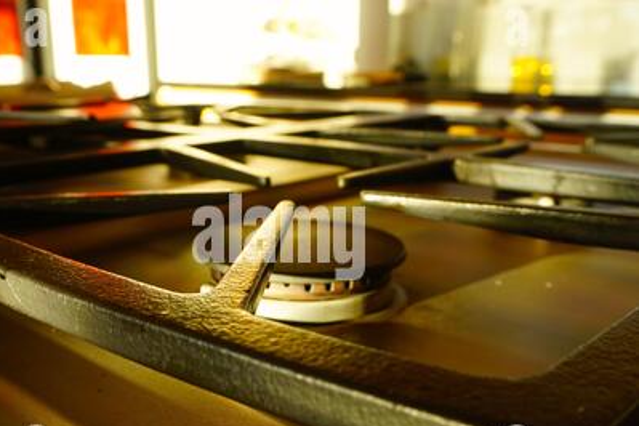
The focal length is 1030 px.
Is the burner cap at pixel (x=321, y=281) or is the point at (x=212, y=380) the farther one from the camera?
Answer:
burner cap at pixel (x=321, y=281)
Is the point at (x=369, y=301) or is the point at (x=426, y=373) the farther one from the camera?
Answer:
point at (x=369, y=301)
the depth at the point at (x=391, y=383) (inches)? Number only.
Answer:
10.1
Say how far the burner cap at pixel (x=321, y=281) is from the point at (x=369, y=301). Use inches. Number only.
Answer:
0.9
